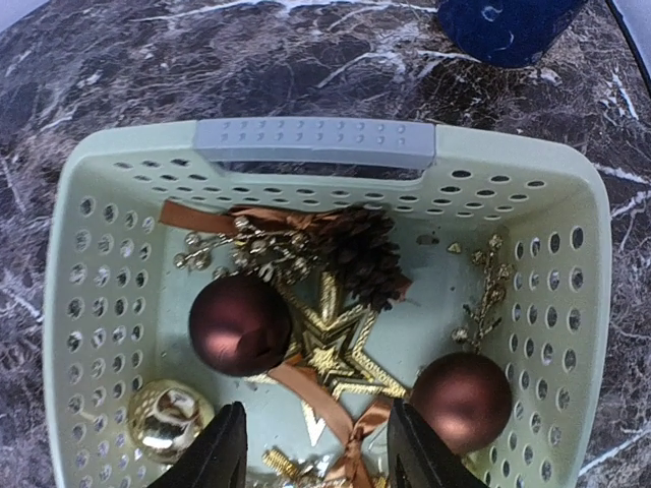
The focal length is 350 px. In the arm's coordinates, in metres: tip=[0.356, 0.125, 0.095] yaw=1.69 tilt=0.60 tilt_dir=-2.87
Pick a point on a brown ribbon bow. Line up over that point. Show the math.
Brown ribbon bow: at (351, 434)
Spot straight below the gripper: (334, 368)
Offset right in the image: about 0.009 m
Offset up in the image: about -0.036 m
Image right, in the arm's axes = (cos(yaw), sin(yaw)) = (cos(1.69), sin(1.69)) = (-0.119, 0.993)
Image up, in the arm's axes = (-sin(yaw), cos(yaw)) = (-0.993, -0.119)
Move = offset right * image right + offset up * image up = 0.009 * (-0.119, 0.993) + (-0.036) * (-0.993, -0.119) = (0.035, 0.013) m
Goal = tip + move = (0.356, 0.125) + (0.035, 0.013) = (0.391, 0.138) m
Length of the move = sqrt(0.035^2 + 0.013^2) = 0.037 m
Lined up to begin with (within 0.02 m)? 0.037 >= 0.02, so no
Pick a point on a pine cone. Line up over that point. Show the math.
Pine cone: at (358, 251)
Spot straight below the gripper: (334, 368)
Offset right in the image: about 0.013 m
Offset up in the image: about 0.057 m
Image right, in the arm's axes = (cos(yaw), sin(yaw)) = (cos(1.69), sin(1.69)) = (-0.119, 0.993)
Image up, in the arm's axes = (-sin(yaw), cos(yaw)) = (-0.993, -0.119)
Move = offset right * image right + offset up * image up = 0.013 * (-0.119, 0.993) + 0.057 * (-0.993, -0.119) = (-0.058, 0.006) m
Goal = tip + move = (0.356, 0.125) + (-0.058, 0.006) = (0.298, 0.131) m
Length of the move = sqrt((-0.058)^2 + 0.006^2) = 0.058 m
Lined up to begin with (within 0.02 m)? 0.058 >= 0.02, so no
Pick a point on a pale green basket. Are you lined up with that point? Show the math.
Pale green basket: at (530, 190)
Spot straight below the gripper: (334, 368)
Offset right in the image: about 0.078 m
Offset up in the image: about 0.073 m
Image right, in the arm's axes = (cos(yaw), sin(yaw)) = (cos(1.69), sin(1.69)) = (-0.119, 0.993)
Image up, in the arm's axes = (-sin(yaw), cos(yaw)) = (-0.993, -0.119)
Move = offset right * image right + offset up * image up = 0.078 * (-0.119, 0.993) + 0.073 * (-0.993, -0.119) = (-0.082, 0.069) m
Goal = tip + move = (0.356, 0.125) + (-0.082, 0.069) = (0.274, 0.194) m
Length of the move = sqrt((-0.082)^2 + 0.069^2) = 0.107 m
Lined up (within 0.02 m)? 0.107 >= 0.02, so no
